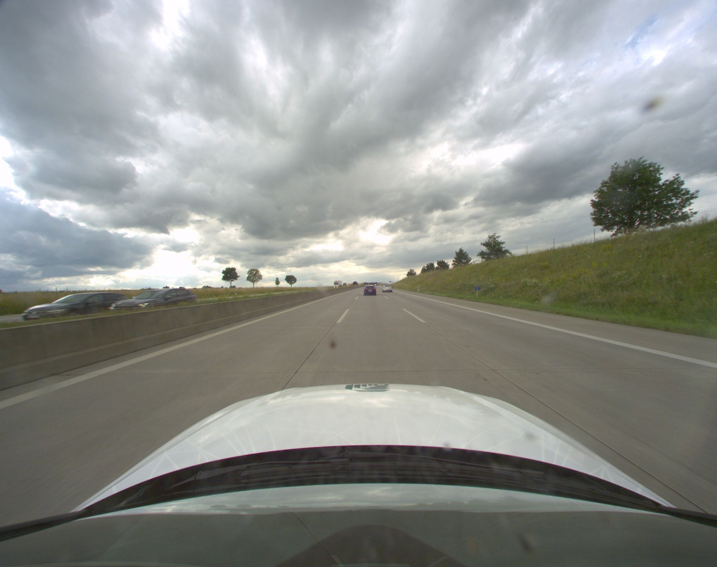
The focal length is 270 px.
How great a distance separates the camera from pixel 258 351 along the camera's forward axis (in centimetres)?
623

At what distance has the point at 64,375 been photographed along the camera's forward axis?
4750 mm

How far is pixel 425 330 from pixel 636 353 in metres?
4.81

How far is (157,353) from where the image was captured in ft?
20.2

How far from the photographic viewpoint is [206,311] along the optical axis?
9604 mm

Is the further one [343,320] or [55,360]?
[343,320]

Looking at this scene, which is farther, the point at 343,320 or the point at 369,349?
the point at 343,320

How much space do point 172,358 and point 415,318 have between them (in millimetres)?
8699

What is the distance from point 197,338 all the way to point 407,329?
254 inches

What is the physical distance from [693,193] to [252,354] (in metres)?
36.4

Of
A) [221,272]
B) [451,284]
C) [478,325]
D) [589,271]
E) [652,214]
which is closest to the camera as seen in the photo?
[478,325]

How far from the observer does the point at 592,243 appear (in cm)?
2532

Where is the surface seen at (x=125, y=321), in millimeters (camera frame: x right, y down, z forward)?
(-5669, 933, 6390)

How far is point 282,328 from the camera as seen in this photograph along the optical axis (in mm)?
9563

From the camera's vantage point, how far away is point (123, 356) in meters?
6.00

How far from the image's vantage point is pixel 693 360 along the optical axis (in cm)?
498

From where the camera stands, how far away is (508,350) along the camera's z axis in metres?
5.94

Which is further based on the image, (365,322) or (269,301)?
(269,301)

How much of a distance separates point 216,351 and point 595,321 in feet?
41.9

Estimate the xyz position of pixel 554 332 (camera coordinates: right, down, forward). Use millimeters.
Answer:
(5603, 1480, 7887)

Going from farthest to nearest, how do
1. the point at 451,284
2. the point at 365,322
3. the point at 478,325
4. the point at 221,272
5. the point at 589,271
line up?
the point at 221,272 → the point at 451,284 → the point at 589,271 → the point at 365,322 → the point at 478,325

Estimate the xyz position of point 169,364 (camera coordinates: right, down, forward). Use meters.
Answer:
(-3.83, 1.60, 5.31)

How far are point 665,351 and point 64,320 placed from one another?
42.2ft
